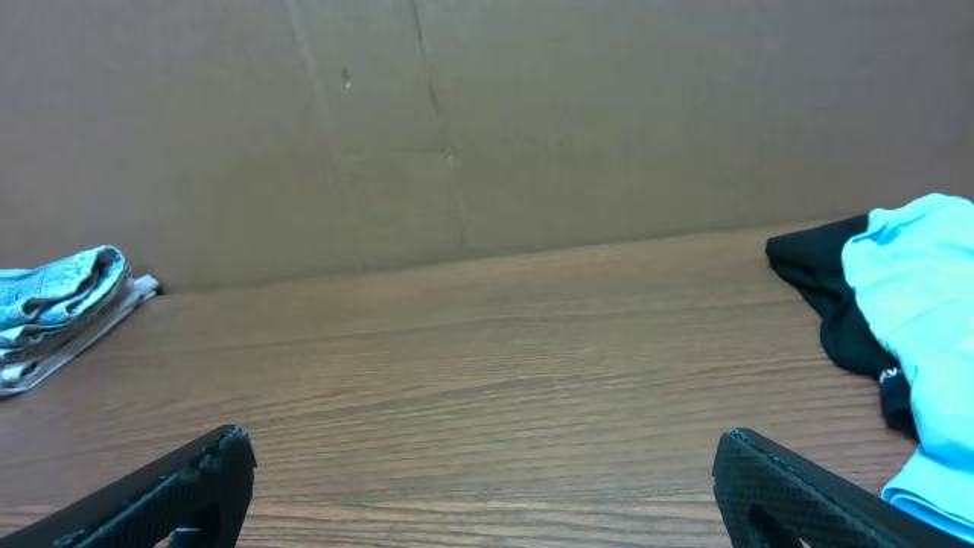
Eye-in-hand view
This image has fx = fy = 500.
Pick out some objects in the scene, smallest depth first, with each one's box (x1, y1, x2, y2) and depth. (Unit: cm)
1. light blue cloth: [842, 193, 974, 542], 37.6 cm
2. black cloth: [766, 215, 916, 437], 44.5 cm
3. light blue cloth: [0, 245, 128, 361], 57.2 cm

